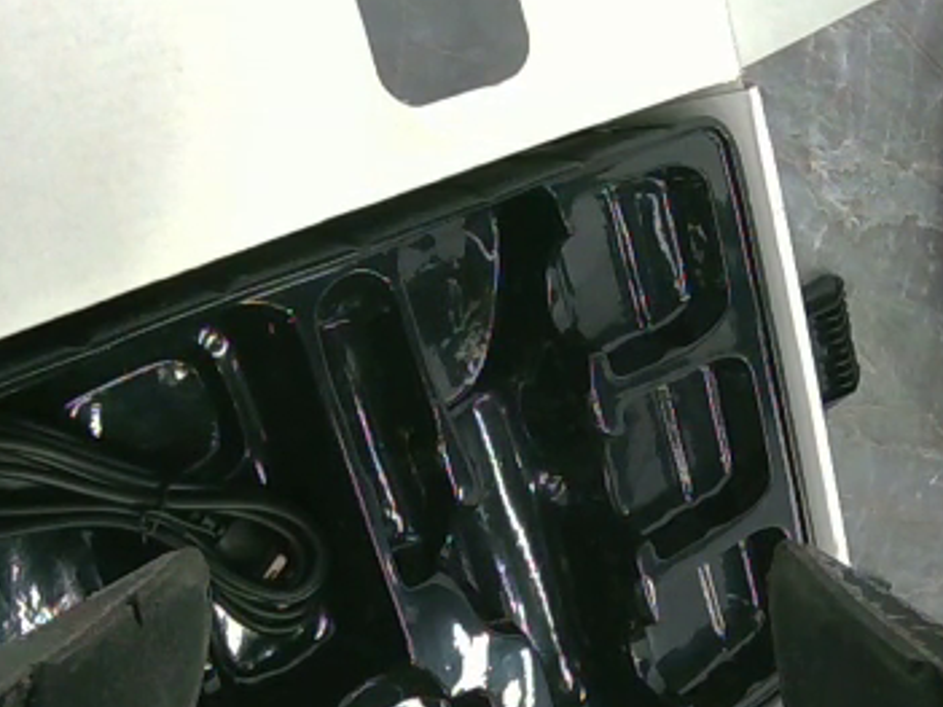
### find the forward offset of the black moulded plastic tray near (503, 375) from the fingertips along the approach axis
[A] 7.6 cm [B] 11.8 cm
B

### teleop check: sideways distance from claw to the black moulded plastic tray near (503, 375)?
right by 0.3 cm

